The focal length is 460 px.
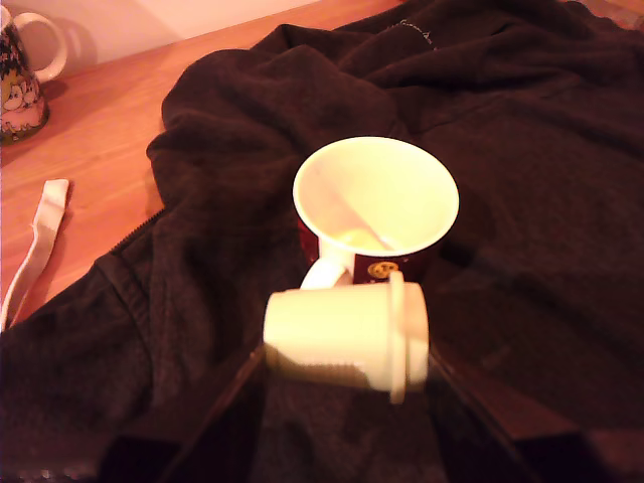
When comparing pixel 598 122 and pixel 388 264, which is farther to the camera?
pixel 598 122

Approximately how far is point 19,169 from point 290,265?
0.776 feet

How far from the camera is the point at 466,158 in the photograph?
34.2 centimetres

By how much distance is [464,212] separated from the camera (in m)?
0.31

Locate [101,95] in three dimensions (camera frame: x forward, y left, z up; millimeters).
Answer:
(424, 202, 136)

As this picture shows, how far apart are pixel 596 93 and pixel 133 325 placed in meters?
0.41

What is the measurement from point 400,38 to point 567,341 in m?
0.30

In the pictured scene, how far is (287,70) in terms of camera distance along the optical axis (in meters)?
0.35

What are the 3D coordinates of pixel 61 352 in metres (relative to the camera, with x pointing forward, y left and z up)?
(0.244, 0.137, -0.059)

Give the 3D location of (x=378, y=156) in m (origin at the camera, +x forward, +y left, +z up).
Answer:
(0.248, -0.032, 0.046)

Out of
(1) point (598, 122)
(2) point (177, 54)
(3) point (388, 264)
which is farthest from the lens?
(2) point (177, 54)

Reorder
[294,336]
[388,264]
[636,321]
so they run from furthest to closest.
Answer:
[636,321], [388,264], [294,336]

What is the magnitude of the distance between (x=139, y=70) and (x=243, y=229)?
266mm

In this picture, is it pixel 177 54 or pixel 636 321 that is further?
pixel 177 54

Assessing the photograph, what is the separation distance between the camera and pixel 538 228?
0.30m

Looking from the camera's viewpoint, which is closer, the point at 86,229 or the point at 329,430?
the point at 329,430

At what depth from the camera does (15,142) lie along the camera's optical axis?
0.38m

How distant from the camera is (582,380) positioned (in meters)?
0.24

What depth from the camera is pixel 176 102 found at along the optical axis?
1.188ft

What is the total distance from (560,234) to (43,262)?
1.095ft

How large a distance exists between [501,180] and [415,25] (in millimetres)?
194

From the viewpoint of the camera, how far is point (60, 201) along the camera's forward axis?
329 millimetres

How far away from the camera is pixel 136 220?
32.2cm
